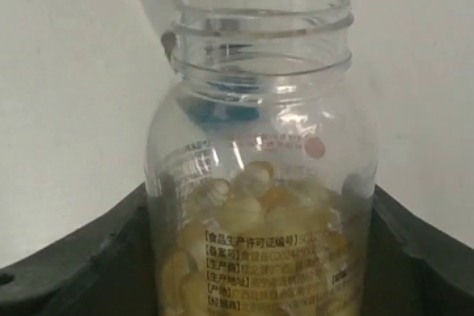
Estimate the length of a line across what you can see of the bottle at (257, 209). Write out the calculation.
True size ~ 4.7 cm
Edges: (149, 209), (369, 209)
Size in pixels = 369 - 149 = 220 px
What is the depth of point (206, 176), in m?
0.095
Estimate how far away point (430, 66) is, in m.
0.322
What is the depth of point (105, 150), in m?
0.301
